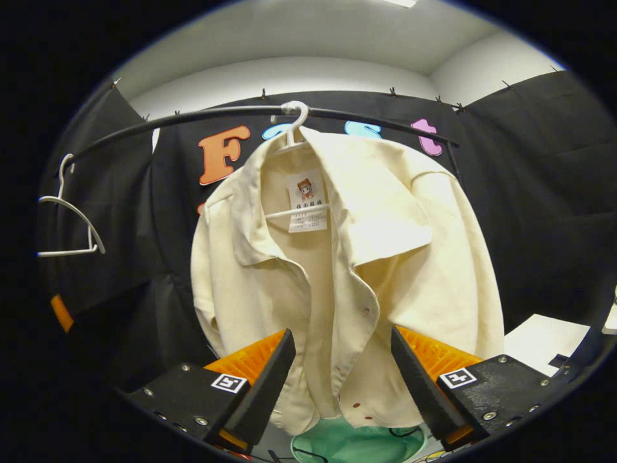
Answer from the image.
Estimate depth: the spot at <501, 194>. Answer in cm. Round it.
About 88 cm.
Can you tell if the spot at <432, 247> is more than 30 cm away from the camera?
Nope.
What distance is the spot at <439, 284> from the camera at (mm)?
About 149 mm.
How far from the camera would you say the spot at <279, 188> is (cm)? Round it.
About 29 cm.
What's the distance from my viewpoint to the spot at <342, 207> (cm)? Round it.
About 20 cm.
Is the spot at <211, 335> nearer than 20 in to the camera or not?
Yep.
